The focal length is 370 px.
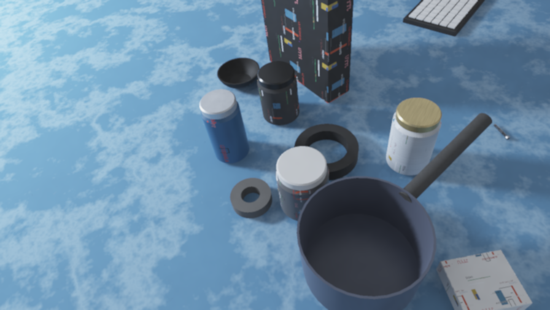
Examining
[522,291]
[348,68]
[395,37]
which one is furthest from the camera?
[395,37]

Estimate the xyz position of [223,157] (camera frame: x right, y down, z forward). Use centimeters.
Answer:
(-9.4, 0.5, 67.2)

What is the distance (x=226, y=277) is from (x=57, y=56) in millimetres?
815

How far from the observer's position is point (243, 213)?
600mm

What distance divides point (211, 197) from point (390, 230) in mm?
298

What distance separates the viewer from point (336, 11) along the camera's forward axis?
0.621 m

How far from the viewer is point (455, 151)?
1.681ft

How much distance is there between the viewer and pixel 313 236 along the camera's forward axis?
1.871 feet

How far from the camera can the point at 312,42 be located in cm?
69.3

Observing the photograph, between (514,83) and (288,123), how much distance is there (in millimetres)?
456

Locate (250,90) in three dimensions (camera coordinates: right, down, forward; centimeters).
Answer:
(-5.5, -14.1, 81.7)

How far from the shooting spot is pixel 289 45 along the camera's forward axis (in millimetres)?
767

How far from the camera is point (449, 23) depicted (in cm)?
87.1

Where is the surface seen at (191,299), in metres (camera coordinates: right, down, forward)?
(-0.120, 0.206, 0.533)

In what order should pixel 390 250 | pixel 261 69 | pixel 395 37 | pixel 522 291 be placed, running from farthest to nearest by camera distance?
pixel 395 37
pixel 261 69
pixel 390 250
pixel 522 291

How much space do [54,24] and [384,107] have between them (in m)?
1.005

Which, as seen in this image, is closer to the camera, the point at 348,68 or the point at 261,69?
the point at 261,69

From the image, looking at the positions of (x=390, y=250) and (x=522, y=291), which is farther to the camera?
(x=390, y=250)

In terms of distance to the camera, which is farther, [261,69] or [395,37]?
[395,37]

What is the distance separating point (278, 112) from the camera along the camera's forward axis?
70.4 cm

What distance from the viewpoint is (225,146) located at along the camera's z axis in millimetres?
646

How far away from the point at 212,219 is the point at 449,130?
0.454 m

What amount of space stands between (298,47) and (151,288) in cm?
50.8
